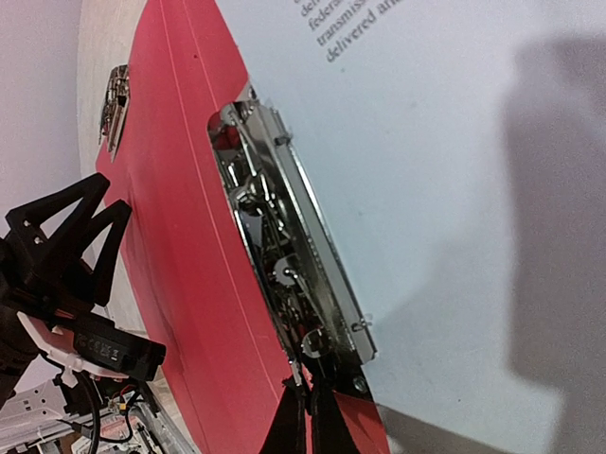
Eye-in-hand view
depth gap the surface at (183, 130) vs the surface at (328, 418):
6 centimeters
the surface at (267, 186) camera distance:
8 centimeters
the surface at (170, 105) depth from viewpoint:
14 centimeters
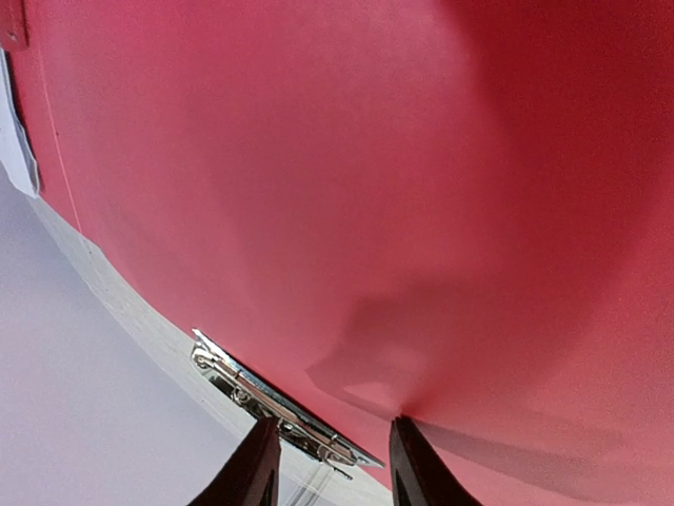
depth gap the surface at (262, 274) vs the surface at (281, 182):
2 centimeters
the surface at (365, 445) camera distance:
13 centimeters
the surface at (211, 112) depth from viewpoint:
5 centimeters
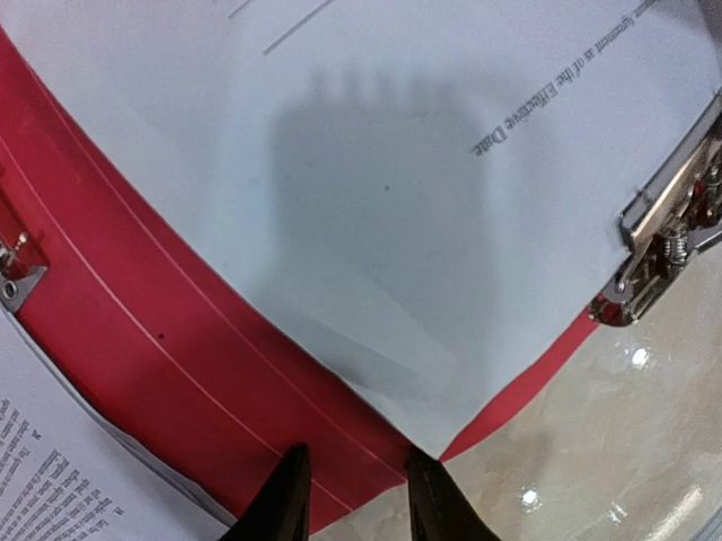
depth gap the surface at (504, 435) vs the surface at (269, 269):
3 centimeters
the surface at (60, 502) camera distance:
8 centimeters
the surface at (325, 458) depth from viewpoint:
9 centimeters
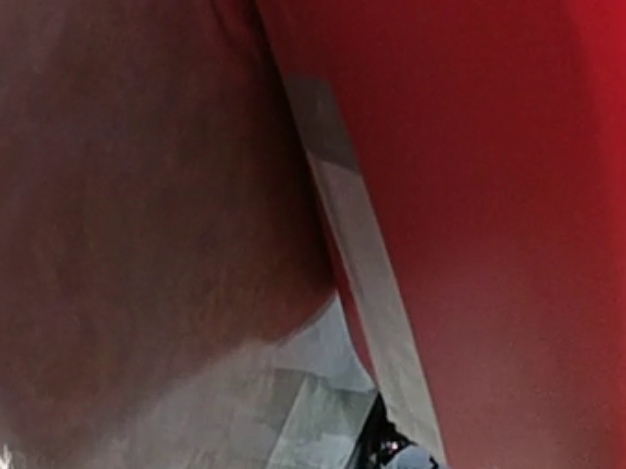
depth gap the surface at (153, 81) vs the surface at (111, 24):
3 centimeters
the surface at (98, 271) camera distance:
20 centimeters
the surface at (135, 103) depth from viewpoint:
21 centimeters
